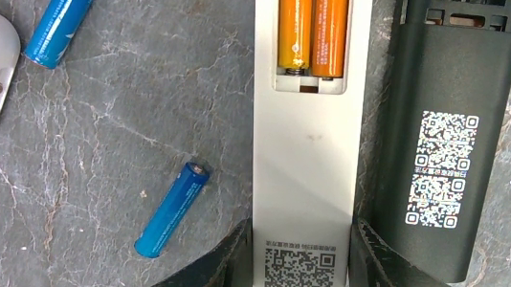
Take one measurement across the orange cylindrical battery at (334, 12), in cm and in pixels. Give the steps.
Actual size ≈ 1.0 cm
Endpoints: (314, 11), (347, 13)
Apparent size = √((347 − 314)² + (13 − 11)²) = 33 px
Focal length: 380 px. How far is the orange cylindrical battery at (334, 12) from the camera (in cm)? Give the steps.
Distance from the camera = focal length × actual size / apparent size = 380 × 1.0 / 33 = 11.5 cm
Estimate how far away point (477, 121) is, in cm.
12.4
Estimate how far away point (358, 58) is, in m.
0.12
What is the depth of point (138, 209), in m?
0.15
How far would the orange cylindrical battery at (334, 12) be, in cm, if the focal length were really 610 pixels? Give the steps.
Distance from the camera = focal length × actual size / apparent size = 610 × 1.0 / 33 = 18.5 cm
